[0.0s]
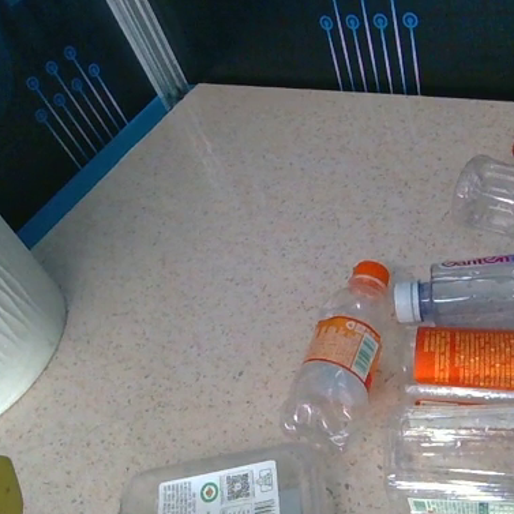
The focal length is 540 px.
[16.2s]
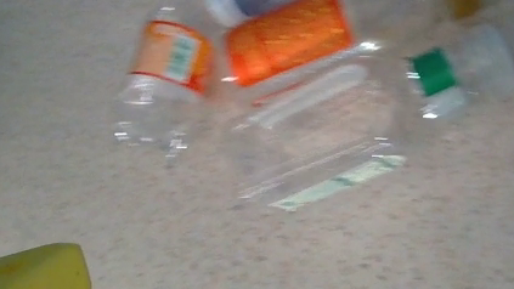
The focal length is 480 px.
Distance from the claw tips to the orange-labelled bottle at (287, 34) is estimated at 19 cm.
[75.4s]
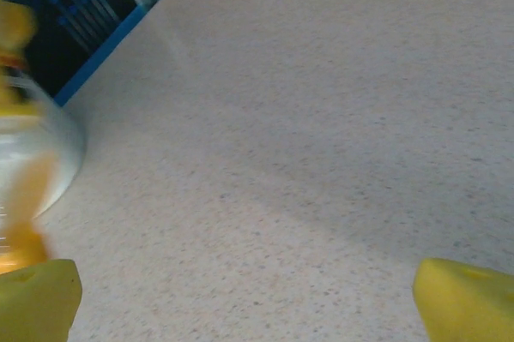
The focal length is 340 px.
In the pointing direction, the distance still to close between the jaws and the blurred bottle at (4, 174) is 8 cm.
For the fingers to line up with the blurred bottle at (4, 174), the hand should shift 12 cm left.
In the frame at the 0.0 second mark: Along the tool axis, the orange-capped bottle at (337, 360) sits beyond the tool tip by 24 cm.
